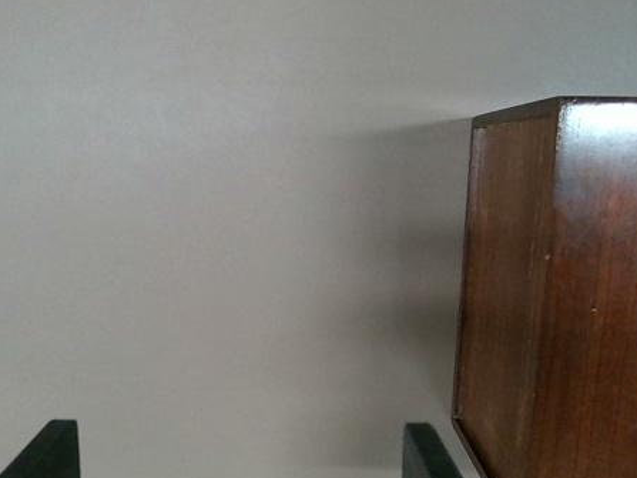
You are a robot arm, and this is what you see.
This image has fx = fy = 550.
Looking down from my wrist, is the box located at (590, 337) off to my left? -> no
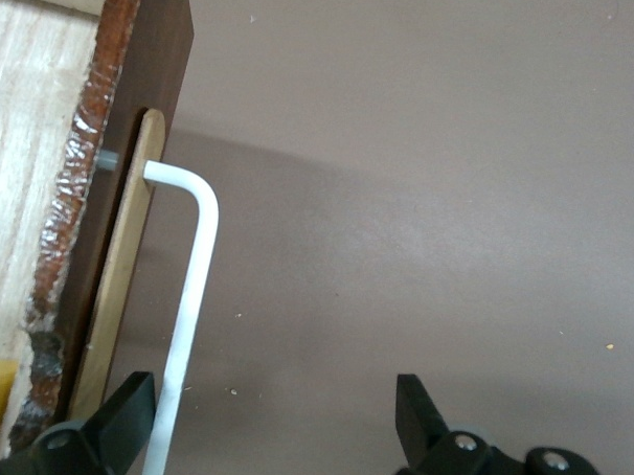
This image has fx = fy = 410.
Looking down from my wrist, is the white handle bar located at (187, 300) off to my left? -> yes
